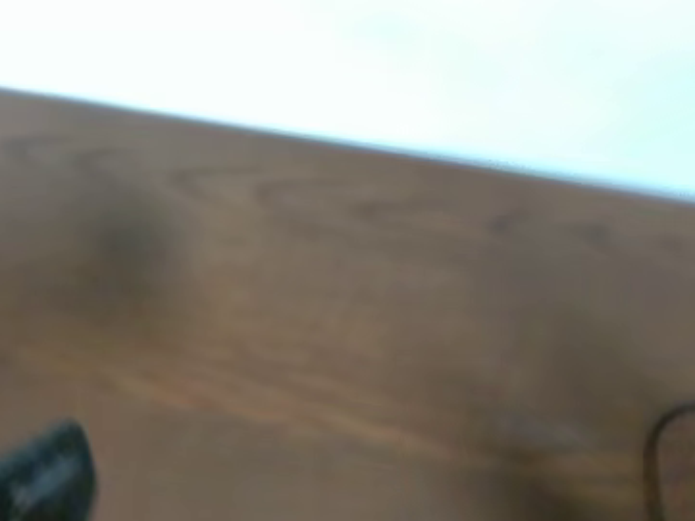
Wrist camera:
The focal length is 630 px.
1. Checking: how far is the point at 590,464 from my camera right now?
43.9cm.
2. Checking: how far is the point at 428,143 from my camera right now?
67.9cm.
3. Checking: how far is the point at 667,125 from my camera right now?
59.0cm.
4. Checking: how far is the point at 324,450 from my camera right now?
45.1cm.
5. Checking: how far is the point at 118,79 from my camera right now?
72.8cm.
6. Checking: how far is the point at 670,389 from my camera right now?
47.8cm.
